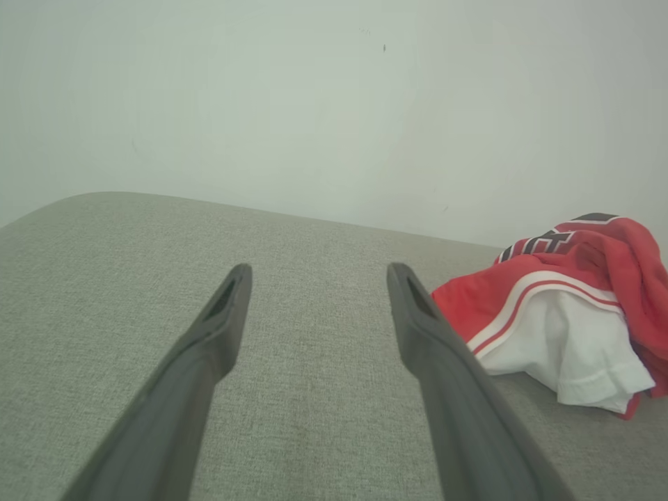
What depth would a depth sensor at the camera report for the point at 170,200 in centimetres? Round it. Maybe 46 centimetres.
From where this photo was taken, how far away is the point at 663,42 in centimetres? Round it. About 56 centimetres from the camera.
Is the point at 304,289 located more distant from the camera compared to the point at 618,265? Yes or no? yes
Is the camera more than 10 centimetres away from the point at 522,284? Yes or no? yes
